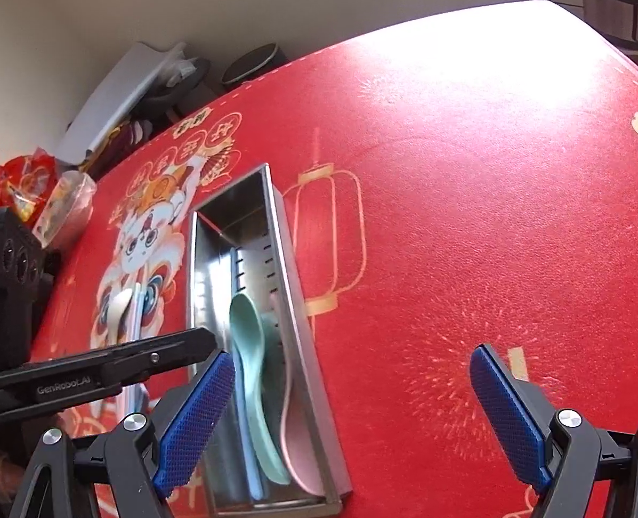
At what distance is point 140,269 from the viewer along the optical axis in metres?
0.40

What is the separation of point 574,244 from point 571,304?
0.146ft

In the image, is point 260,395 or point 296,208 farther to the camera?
point 296,208

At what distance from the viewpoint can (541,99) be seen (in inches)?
9.63

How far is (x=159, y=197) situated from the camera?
470 mm

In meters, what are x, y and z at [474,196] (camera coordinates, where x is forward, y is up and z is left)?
(0.232, 0.049, -0.119)

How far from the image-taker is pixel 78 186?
1.827 feet

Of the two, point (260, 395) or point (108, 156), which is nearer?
point (260, 395)

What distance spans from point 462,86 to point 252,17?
3.503 ft

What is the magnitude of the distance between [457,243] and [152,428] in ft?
0.70

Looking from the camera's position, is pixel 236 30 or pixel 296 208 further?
pixel 236 30

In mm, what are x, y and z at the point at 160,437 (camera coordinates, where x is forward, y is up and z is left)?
(71, -47, 43)

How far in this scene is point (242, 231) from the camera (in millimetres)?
330

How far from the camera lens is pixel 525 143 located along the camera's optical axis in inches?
9.15

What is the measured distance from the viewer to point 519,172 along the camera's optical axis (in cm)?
22.3

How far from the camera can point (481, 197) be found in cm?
22.9

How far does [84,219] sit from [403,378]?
728 mm
